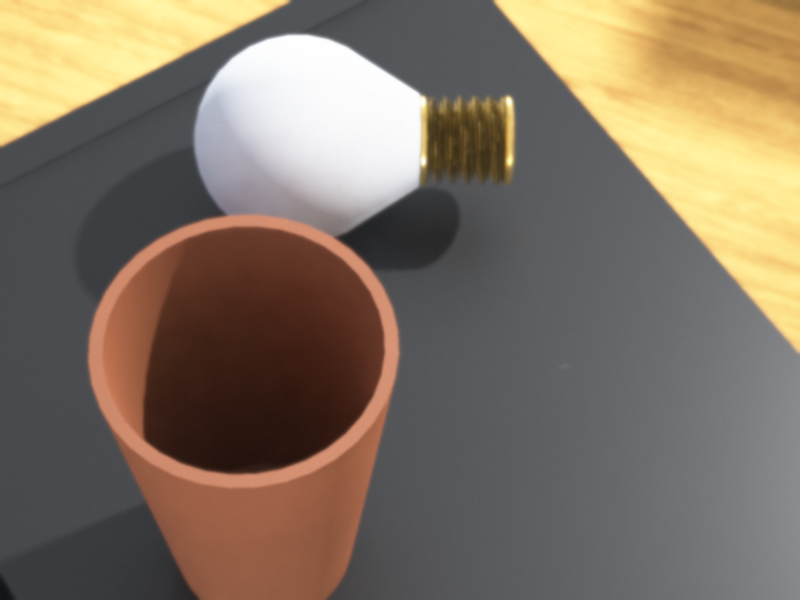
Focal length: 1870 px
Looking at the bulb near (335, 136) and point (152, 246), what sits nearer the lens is point (152, 246).
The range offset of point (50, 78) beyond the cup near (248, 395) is 162 cm.
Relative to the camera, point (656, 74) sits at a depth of 212 cm.
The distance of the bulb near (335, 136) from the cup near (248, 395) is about 8 cm.
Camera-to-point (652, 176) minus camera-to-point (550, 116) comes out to 149 cm.
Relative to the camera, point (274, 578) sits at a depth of 45 cm.
